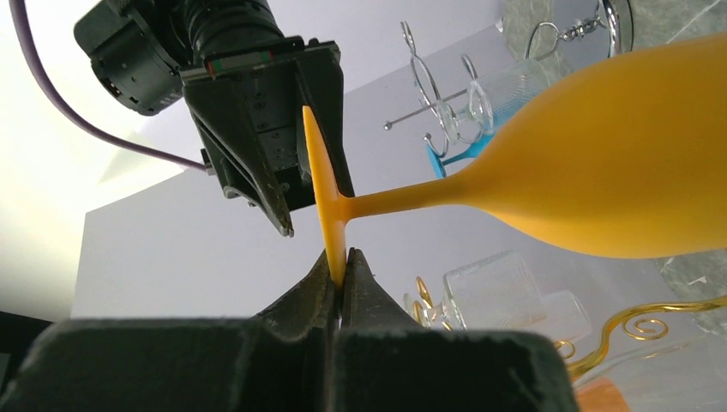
farther from camera: the point at (610, 93) than the point at (457, 251)?
No
How far off is the point at (472, 39) from whoever took this picture?
About 86.8 centimetres
What's the distance from my viewpoint to the point at (422, 178)?
About 78.0 centimetres
Find the depth of the point at (210, 195).
About 91.0 centimetres
What distance separates the point at (609, 103) from the camera?
About 11.6 centimetres
what depth is the point at (399, 269) at
About 72.8 centimetres
Estimate the true distance between the point at (457, 251) and the point at (210, 195).
About 60.3 centimetres
